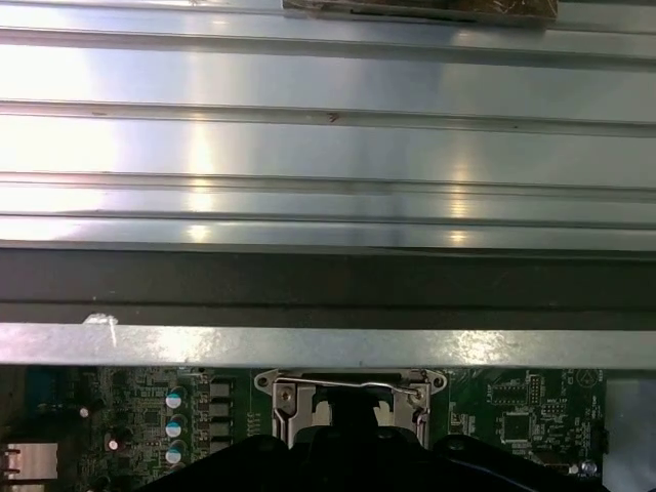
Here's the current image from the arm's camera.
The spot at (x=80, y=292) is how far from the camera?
Approximately 6.4 cm.
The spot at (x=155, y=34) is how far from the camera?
Approximately 23.3 cm.
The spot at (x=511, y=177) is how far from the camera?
Approximately 25.1 cm.
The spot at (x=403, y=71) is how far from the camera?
Approximately 24.2 cm.
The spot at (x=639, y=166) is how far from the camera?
Approximately 25.3 cm.
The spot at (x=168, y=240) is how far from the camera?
Approximately 24.2 cm.
